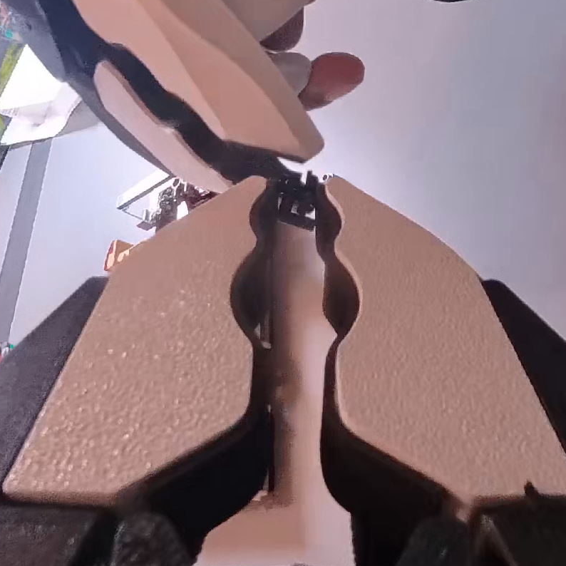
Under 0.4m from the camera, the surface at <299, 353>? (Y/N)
Y.

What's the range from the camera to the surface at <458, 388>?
0.078m.

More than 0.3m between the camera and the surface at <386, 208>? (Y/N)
N.

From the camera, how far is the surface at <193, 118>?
0.157m.

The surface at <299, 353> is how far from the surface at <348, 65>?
0.137m.

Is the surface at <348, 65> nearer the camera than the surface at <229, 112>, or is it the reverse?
The surface at <229, 112>.

